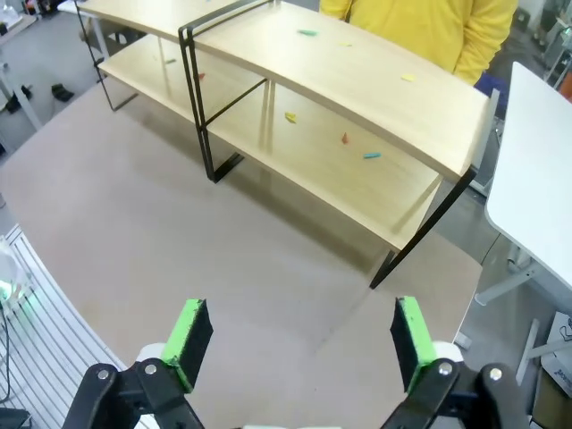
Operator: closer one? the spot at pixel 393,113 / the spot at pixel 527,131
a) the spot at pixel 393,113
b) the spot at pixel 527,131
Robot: a
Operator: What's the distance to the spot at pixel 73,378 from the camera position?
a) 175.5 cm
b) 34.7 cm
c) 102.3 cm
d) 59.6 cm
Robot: d
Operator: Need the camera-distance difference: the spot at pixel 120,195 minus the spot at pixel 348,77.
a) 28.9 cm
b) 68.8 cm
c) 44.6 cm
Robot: a
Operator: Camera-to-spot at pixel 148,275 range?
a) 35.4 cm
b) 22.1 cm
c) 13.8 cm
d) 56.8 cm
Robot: d
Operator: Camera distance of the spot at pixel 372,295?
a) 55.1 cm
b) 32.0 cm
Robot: a
